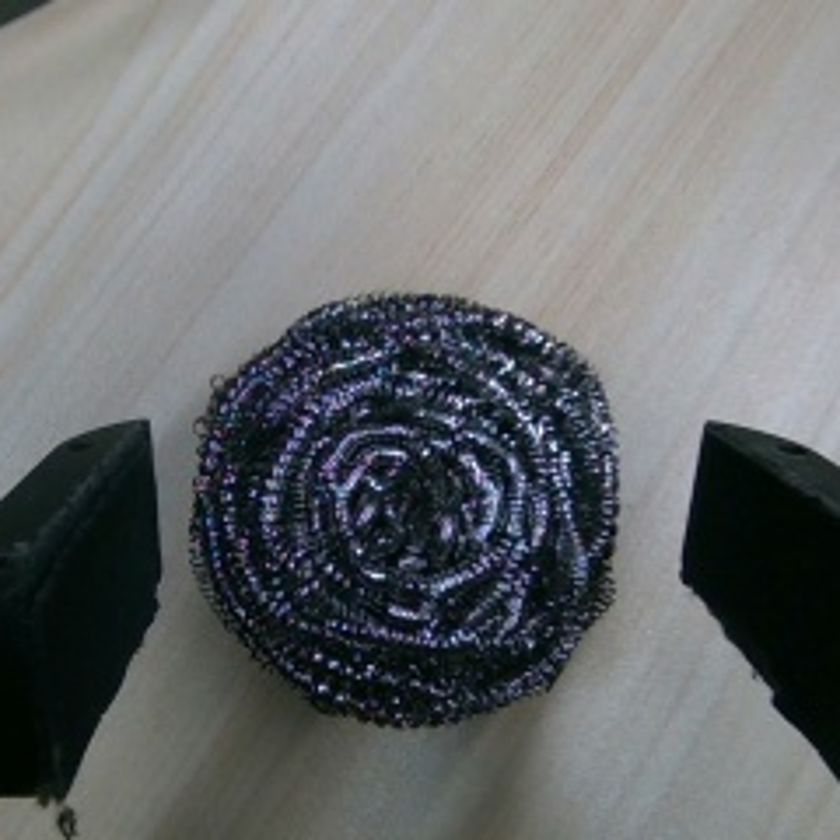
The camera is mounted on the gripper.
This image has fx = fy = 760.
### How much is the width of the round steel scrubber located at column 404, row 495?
~2 in.

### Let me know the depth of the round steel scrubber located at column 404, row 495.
~4 in.

